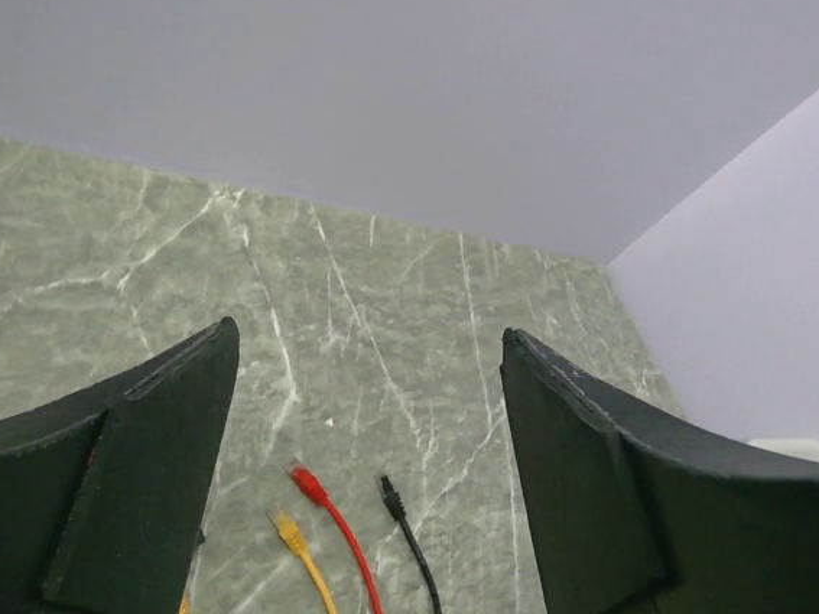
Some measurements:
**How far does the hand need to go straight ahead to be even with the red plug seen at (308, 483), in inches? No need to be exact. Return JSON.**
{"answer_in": 3}

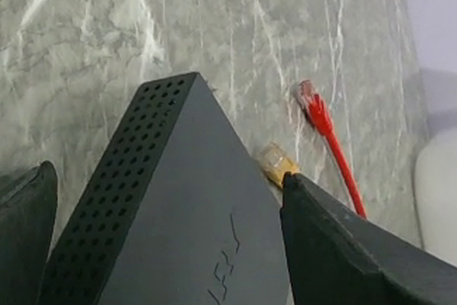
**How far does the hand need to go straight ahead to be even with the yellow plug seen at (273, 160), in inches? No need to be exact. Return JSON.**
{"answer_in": 3}

